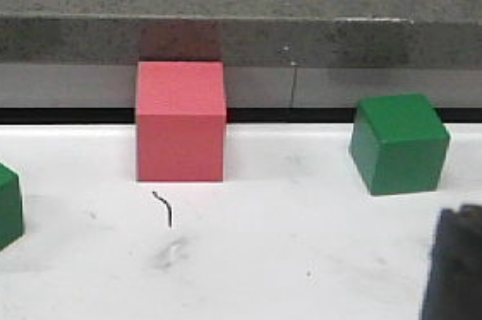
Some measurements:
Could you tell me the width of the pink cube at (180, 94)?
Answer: About 58 mm.
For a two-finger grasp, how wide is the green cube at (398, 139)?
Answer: About 68 mm.
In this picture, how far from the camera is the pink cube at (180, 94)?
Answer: About 560 mm.
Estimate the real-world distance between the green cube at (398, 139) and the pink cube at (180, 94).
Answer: About 146 mm.
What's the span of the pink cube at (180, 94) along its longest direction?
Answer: About 82 mm.
